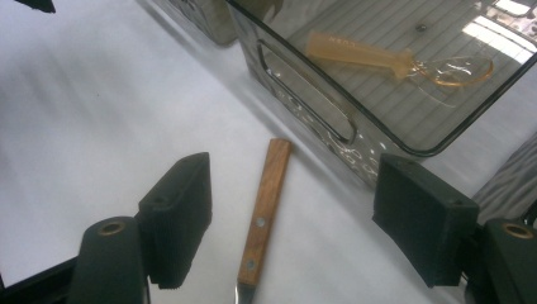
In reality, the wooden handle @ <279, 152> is 1.3 centimetres wide.
